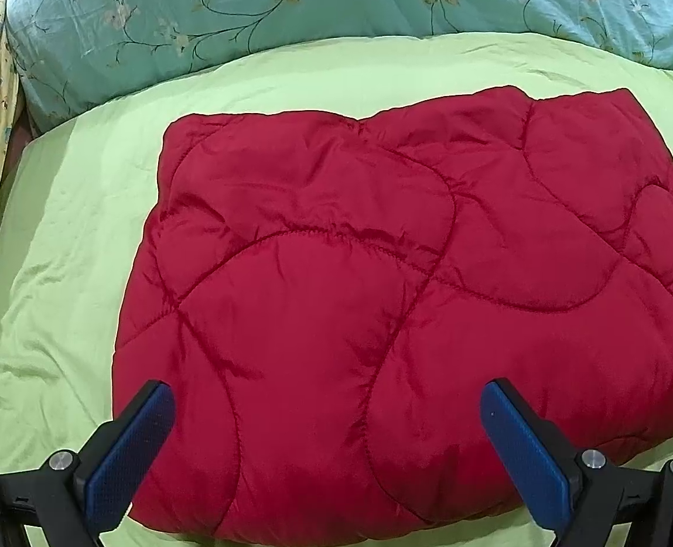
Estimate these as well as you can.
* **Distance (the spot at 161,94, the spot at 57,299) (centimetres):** 36.1
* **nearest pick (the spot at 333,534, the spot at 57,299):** spot at 333,534
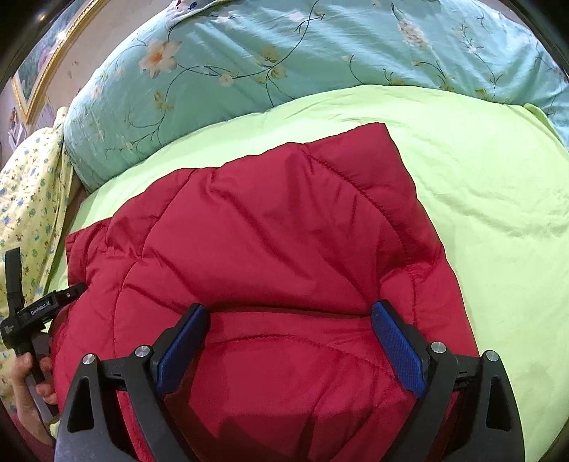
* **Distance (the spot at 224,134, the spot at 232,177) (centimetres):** 32.4
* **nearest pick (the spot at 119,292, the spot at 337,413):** spot at 337,413
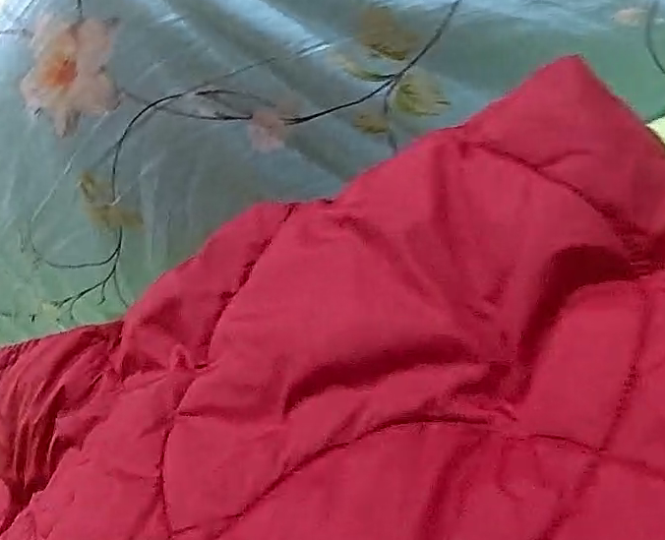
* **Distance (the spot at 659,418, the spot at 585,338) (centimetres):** 3.6
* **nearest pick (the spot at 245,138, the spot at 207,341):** spot at 207,341
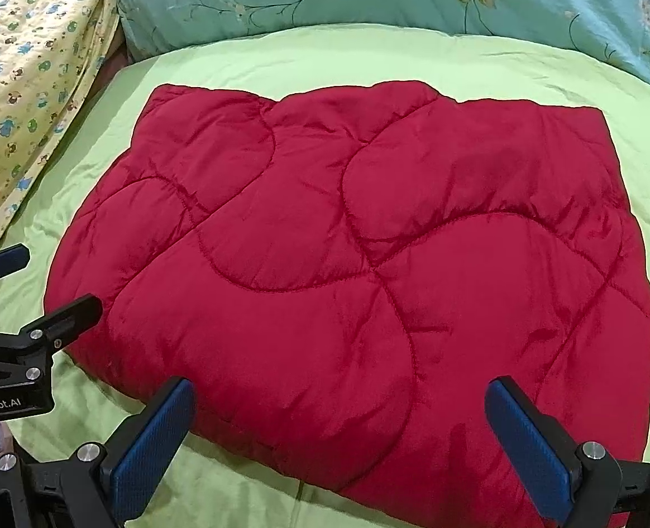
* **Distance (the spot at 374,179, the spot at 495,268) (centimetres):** 9.0
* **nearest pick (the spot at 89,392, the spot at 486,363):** spot at 486,363
